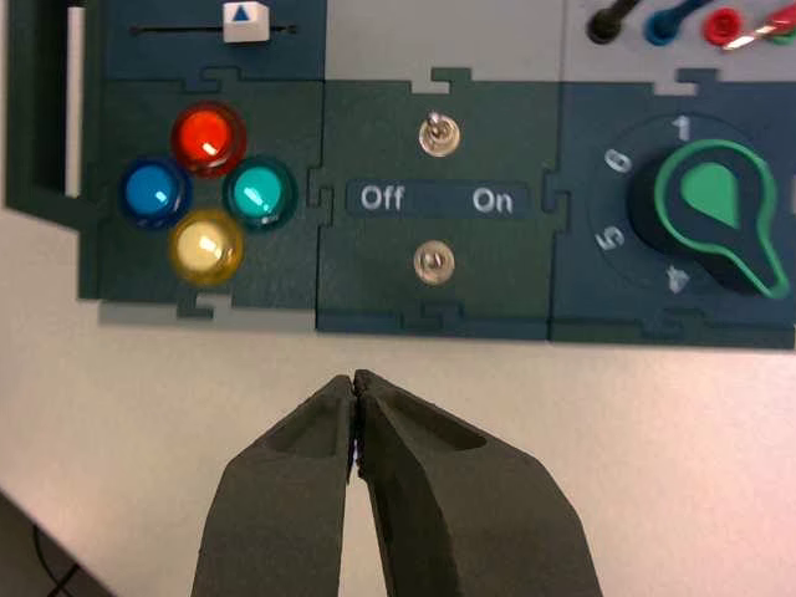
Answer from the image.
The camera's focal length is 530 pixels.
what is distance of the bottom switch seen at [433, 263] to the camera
22.3 centimeters
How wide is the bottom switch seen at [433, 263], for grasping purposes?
1.7 centimeters
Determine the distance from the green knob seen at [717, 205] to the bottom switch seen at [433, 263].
10.6 centimeters
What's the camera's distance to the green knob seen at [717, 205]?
19.4 centimeters
